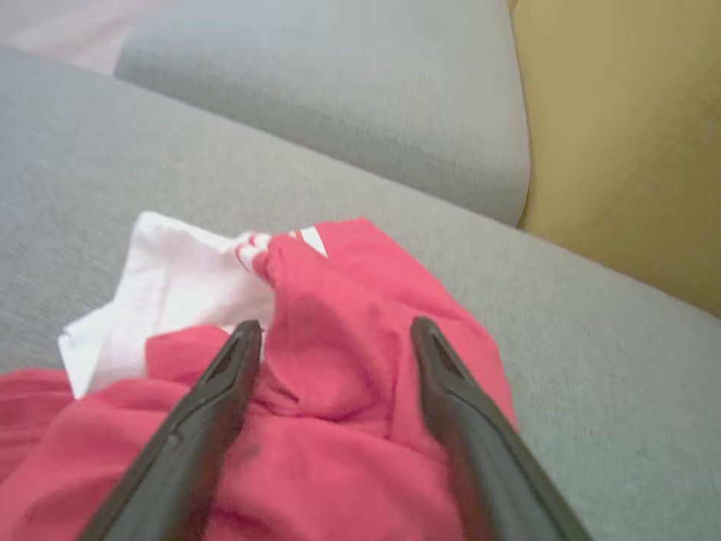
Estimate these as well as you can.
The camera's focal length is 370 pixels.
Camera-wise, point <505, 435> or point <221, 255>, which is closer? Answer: point <505, 435>
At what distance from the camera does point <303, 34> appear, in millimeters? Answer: 491
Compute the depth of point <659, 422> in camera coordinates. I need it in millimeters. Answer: 220
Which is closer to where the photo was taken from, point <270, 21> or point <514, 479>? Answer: point <514, 479>
